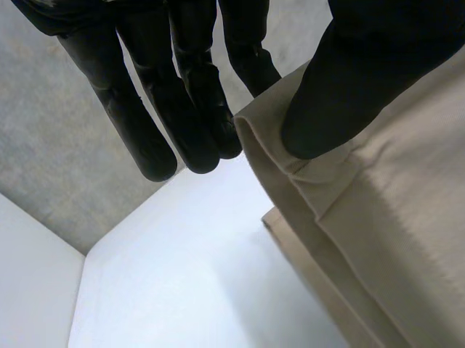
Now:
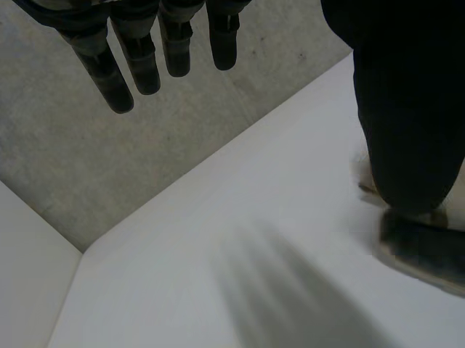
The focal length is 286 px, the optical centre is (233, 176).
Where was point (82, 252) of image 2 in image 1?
[85, 255]
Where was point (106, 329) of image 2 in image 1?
[123, 323]
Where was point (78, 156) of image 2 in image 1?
[73, 163]
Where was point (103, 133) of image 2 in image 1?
[97, 139]
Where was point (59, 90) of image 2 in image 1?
[50, 101]
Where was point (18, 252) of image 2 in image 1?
[27, 260]
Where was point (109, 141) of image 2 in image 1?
[103, 147]
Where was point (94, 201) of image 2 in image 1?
[92, 205]
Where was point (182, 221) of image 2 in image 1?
[181, 219]
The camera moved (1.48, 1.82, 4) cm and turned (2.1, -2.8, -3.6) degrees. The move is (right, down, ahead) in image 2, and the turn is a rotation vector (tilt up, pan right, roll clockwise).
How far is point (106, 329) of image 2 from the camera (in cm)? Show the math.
Same point in image 1: (123, 323)
Lens distortion: small
Corrected for the turn = (123, 323) rotated by (-2.1, 2.8, 3.6) degrees = (128, 327)
Disparity in x = 128 − 106 = 22 px
Pixels from centre = 128 − 233 = -105 px
Depth = (focal length × move right − pixels from centre × move ahead) / disparity = (286 × 1.48 − (-105) × 4) / 22 = (423.28 − (-420)) / 22 = 843.28 / 22 = 38.3 cm
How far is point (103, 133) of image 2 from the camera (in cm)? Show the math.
Same point in image 1: (97, 139)
Lens distortion: small
Corrected for the turn = (97, 139) rotated by (-2.1, 2.8, 3.6) degrees = (116, 142)
Disparity in x = 116 − 103 = 13 px
Pixels from centre = 116 − 233 = -117 px
Depth = (focal length × move right − pixels from centre × move ahead) / disparity = (286 × 1.48 − (-117) × 4) / 13 = (423.28 − (-468)) / 13 = 891.28 / 13 = 68.6 cm
